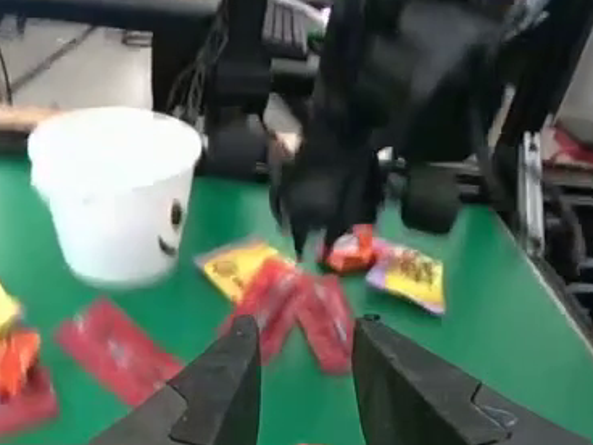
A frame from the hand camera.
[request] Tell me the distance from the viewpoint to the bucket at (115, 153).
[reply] About 0.512 meters.
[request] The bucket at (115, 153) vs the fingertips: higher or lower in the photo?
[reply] In the photo, the bucket at (115, 153) appears higher than the fingertips.
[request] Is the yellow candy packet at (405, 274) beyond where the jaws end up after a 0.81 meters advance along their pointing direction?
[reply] no
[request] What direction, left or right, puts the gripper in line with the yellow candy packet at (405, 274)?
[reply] For the yellow candy packet at (405, 274), it's right.
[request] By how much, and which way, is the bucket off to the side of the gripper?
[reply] Should be 0.155 meters left.
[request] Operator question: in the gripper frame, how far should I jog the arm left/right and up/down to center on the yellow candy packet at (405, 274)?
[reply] Move the gripper 0.126 meters right and 0.138 meters down.
